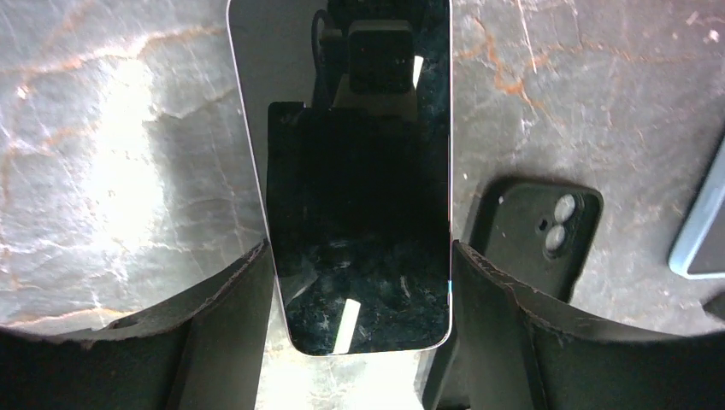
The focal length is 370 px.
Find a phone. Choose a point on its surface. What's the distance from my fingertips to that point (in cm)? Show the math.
Where the fingertips would meet: at (364, 252), depth ≈ 14.9 cm
Phone: at (343, 61), depth ≈ 12.3 cm
Forward = object depth − fingertip depth = 12.3 − 14.9 = -2.6 cm
Right of the fingertips ≈ -0.7 cm
Down from the fingertips ≈ -6.7 cm
Distance = √(forward² + right² + down²) = √((-2.6)² + (-0.7)² + (-6.7)²) = 7.2 cm
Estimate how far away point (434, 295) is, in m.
0.152
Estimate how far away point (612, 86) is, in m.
0.189
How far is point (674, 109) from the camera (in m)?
0.211
